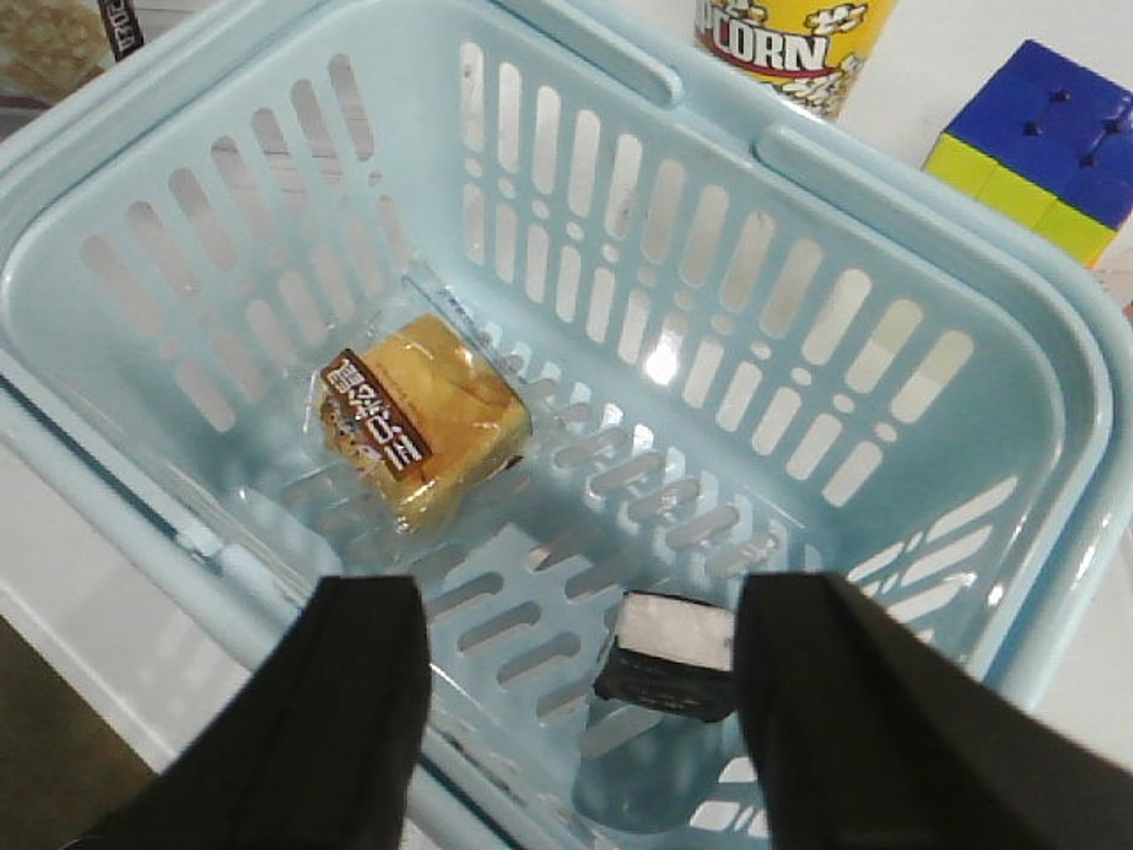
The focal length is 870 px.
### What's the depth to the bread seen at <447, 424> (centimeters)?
~37.4 centimeters

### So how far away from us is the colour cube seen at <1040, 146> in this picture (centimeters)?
~40.8 centimeters

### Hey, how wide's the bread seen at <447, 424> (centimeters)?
~7.4 centimeters

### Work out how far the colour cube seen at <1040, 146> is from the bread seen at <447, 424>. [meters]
~0.302 meters

